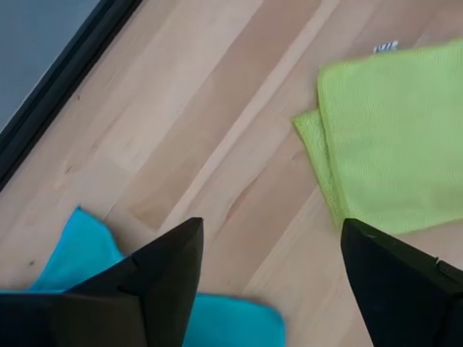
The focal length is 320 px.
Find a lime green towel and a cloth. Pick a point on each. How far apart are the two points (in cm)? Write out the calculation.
Lime green towel: pixel (408, 134), depth ≈ 28.8 cm
Cloth: pixel (235, 326), depth ≈ 27.6 cm
Offset in the image plane ≈ 23.0 cm
Depth offset = 28.8 − 27.6 = 1.2 cm
Distance = √(offset in the image plane² + depth offset²) = √(23.0² + 1.2²) = 23.0 cm
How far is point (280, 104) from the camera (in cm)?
29.7
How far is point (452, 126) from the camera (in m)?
0.28
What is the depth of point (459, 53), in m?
0.29
